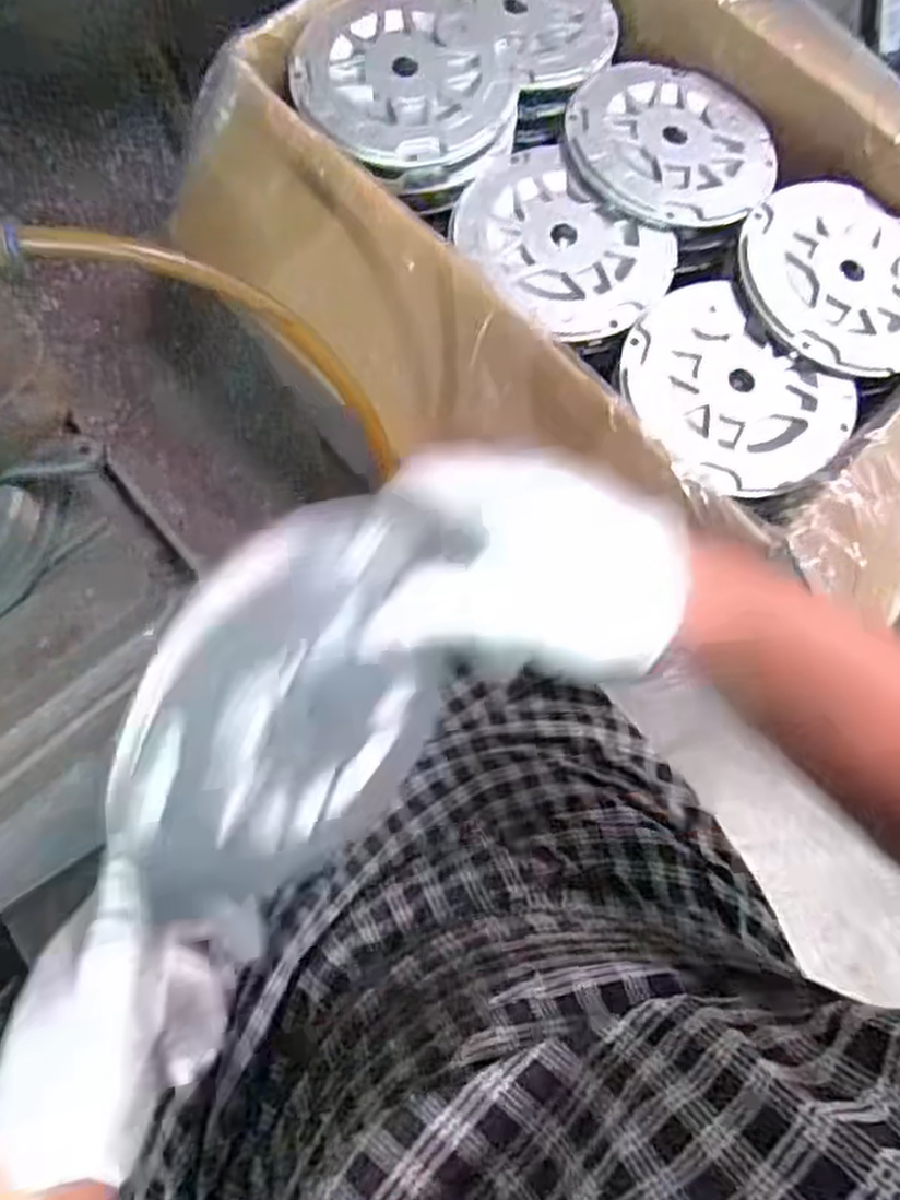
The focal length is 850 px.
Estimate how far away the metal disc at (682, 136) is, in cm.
54.5
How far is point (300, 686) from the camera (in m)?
0.281
